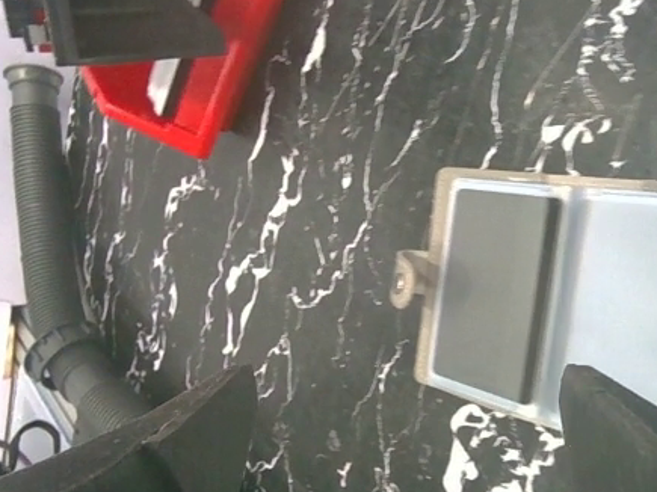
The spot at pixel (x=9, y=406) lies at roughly 33.6 inches from the camera.
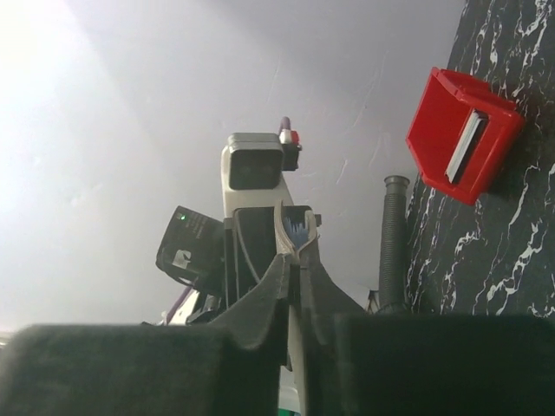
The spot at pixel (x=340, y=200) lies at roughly 32.6 inches from the camera.
